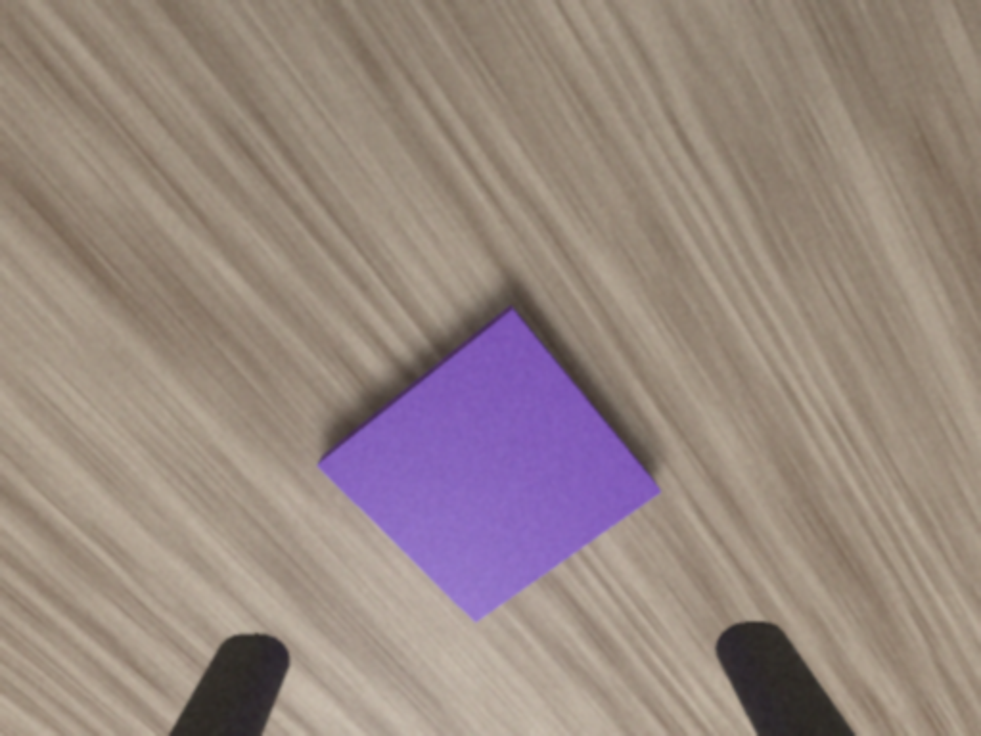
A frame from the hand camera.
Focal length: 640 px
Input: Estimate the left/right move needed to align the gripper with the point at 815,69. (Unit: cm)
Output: right: 8.0
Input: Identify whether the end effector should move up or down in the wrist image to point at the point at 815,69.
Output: up
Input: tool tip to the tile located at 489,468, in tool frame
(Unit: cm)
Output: left: 0.2 / up: 0.9 / forward: 6.4
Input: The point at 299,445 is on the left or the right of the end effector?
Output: left
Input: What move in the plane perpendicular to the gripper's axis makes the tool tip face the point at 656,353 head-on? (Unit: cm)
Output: right: 4.6 / up: 4.1
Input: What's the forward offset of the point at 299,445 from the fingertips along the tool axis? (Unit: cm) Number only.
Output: 6.9
